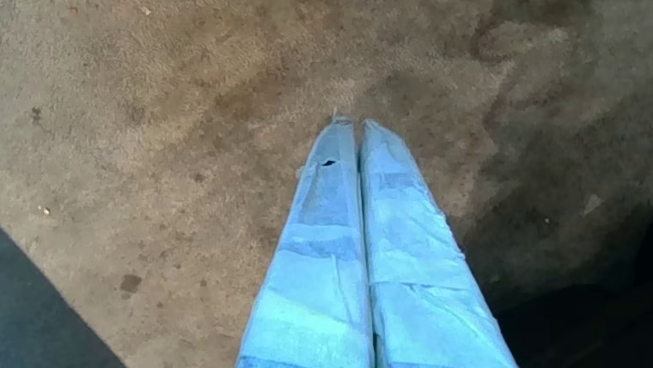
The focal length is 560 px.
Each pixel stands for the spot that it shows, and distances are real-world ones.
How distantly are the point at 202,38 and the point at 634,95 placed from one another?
379 mm

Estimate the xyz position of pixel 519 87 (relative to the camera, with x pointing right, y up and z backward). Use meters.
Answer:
(0.167, 0.084, -0.490)

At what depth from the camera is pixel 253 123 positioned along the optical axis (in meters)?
0.50

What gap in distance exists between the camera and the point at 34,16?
46.7 centimetres

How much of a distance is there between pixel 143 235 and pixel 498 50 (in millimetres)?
367

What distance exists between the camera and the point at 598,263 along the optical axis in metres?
0.55

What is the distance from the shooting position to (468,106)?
495 millimetres

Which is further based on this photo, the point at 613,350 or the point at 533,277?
the point at 533,277

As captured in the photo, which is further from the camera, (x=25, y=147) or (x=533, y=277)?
(x=533, y=277)

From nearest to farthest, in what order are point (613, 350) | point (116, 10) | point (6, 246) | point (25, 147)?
1. point (613, 350)
2. point (116, 10)
3. point (25, 147)
4. point (6, 246)

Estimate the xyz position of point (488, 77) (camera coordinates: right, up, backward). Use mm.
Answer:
(140, 92, -488)

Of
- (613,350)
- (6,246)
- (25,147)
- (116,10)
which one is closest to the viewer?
(613,350)

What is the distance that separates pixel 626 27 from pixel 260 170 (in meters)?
0.34

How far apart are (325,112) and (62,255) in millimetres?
296

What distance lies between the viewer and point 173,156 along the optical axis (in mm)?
508

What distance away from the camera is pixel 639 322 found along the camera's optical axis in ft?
1.14

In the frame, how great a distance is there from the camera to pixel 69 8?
465mm

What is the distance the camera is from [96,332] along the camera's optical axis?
1.864 feet

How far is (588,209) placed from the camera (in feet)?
1.73

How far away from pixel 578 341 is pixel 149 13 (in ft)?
1.36

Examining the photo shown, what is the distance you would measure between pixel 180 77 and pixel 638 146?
413 mm

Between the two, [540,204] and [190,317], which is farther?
[190,317]

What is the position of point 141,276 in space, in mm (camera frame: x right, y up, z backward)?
(-184, -92, -547)
